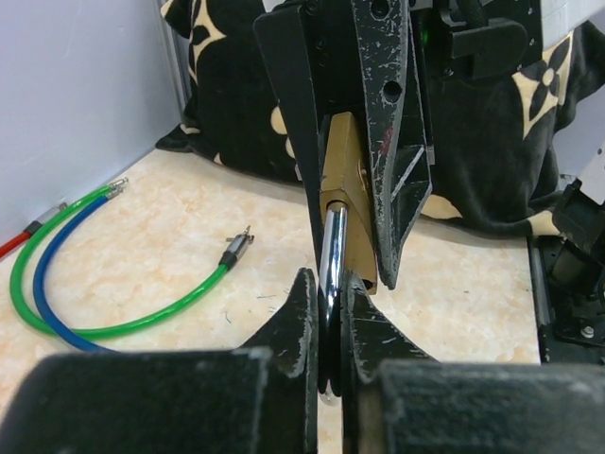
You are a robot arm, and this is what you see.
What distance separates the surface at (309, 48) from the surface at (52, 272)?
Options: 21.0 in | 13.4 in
21.0 in

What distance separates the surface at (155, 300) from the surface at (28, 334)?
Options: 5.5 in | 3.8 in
5.5 in

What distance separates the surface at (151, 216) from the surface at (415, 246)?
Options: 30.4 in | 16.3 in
16.3 in

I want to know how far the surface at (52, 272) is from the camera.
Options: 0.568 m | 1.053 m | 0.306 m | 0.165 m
0.568 m

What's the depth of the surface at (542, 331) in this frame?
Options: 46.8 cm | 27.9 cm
46.8 cm

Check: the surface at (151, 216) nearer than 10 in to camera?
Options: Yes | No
No

